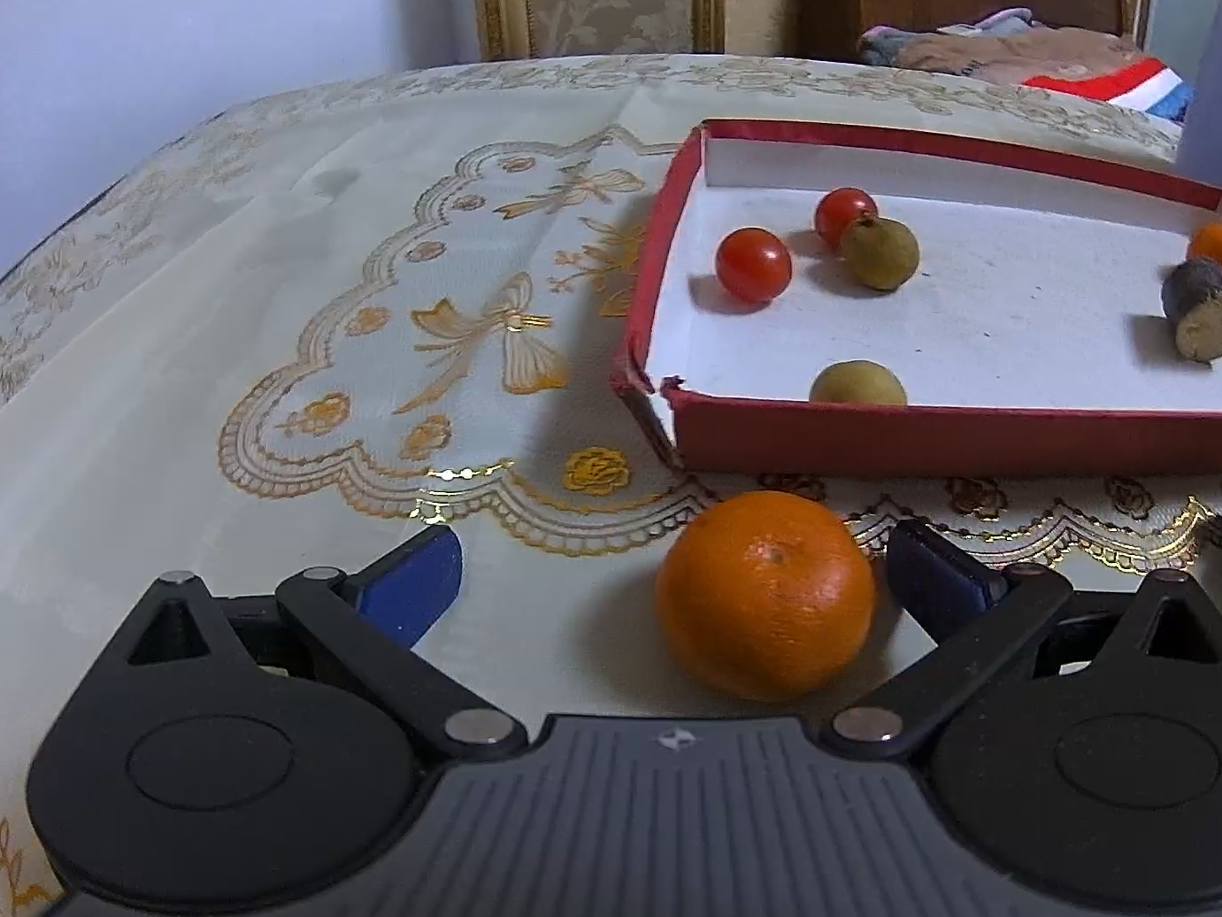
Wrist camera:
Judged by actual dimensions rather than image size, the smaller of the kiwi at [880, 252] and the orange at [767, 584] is the kiwi.
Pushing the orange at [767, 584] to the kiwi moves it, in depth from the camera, farther
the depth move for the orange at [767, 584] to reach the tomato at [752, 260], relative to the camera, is farther
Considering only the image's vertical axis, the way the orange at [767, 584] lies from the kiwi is down.
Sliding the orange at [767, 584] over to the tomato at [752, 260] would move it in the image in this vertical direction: up.
